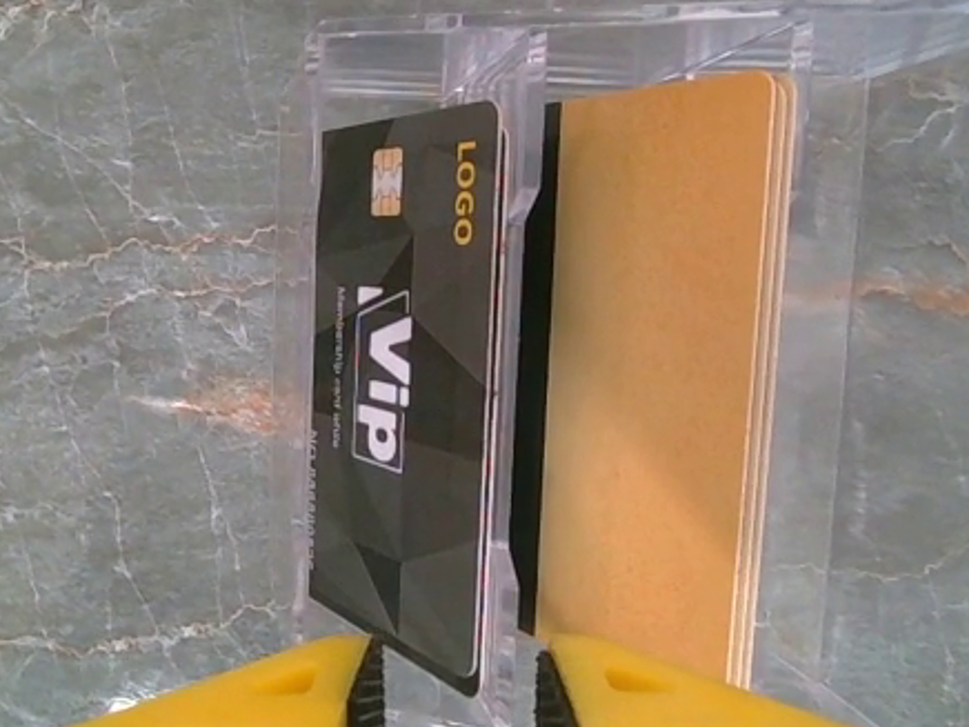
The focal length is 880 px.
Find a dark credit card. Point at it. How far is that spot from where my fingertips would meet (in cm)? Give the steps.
Where the fingertips would meet: at (458, 677), depth ≈ 9.4 cm
Dark credit card: at (405, 245), depth ≈ 13.8 cm
Forward = object depth − fingertip depth = 13.8 − 9.4 = 4.4 cm
Right of the fingertips ≈ -0.8 cm
Down from the fingertips ≈ -5.2 cm
Straight-line distance = √(forward² + right² + down²) = √(4.4² + (-0.8)² + (-5.2)²) = 6.9 cm
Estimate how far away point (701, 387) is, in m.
0.116
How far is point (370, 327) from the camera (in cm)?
14.7
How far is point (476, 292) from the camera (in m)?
0.127
